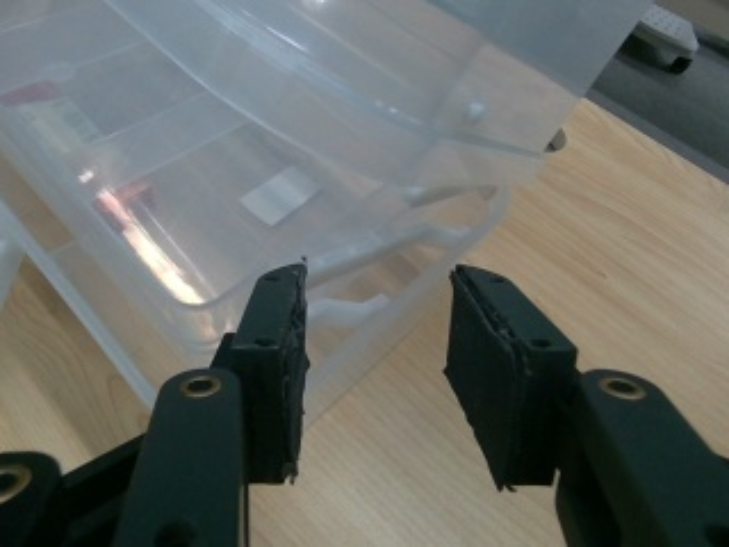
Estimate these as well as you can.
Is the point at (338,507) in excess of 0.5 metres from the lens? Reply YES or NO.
NO.
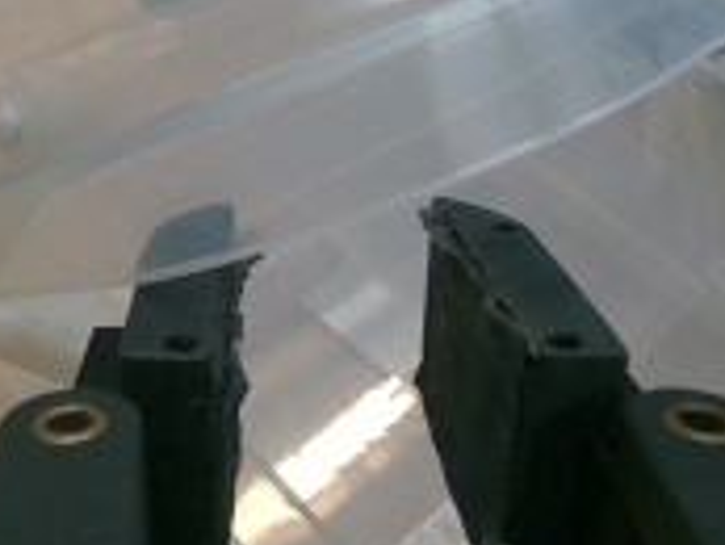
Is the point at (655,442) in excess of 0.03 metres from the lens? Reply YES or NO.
YES.
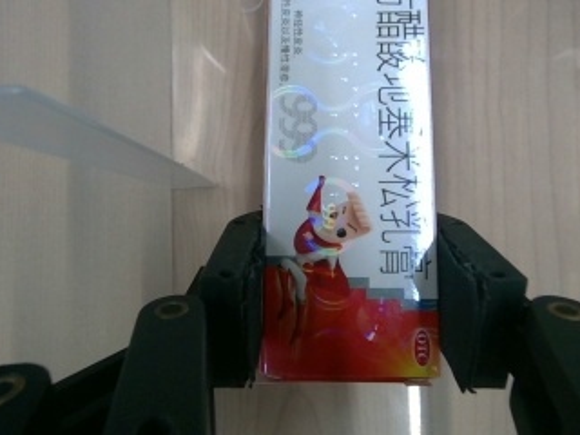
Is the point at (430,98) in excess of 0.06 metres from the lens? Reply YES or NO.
YES.
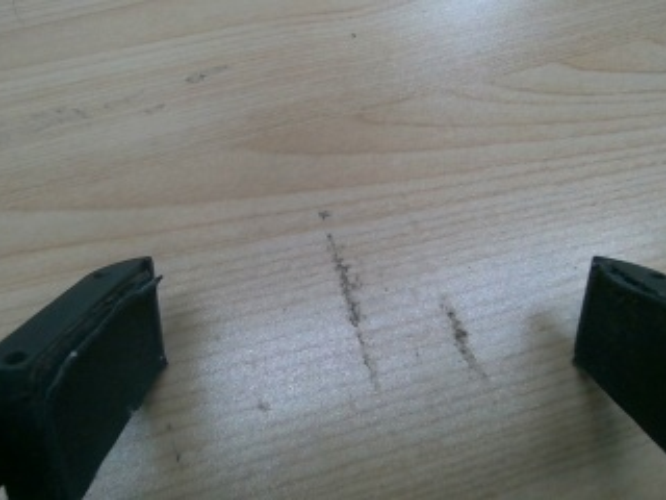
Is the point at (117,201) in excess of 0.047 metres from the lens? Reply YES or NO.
YES.
